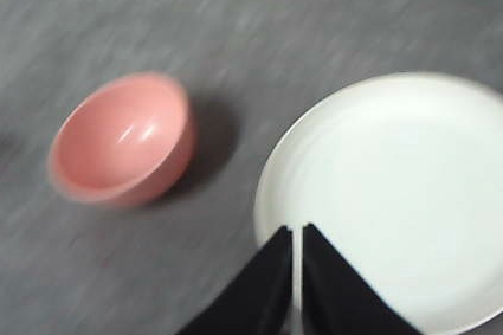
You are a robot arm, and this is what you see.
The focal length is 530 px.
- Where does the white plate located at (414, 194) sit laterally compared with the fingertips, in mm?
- 85 millimeters to the right
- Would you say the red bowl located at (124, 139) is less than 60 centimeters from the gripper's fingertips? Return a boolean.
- true
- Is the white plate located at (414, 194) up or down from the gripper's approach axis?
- down
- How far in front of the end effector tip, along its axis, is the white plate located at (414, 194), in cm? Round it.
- 23 centimeters
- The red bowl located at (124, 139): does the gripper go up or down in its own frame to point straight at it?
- down
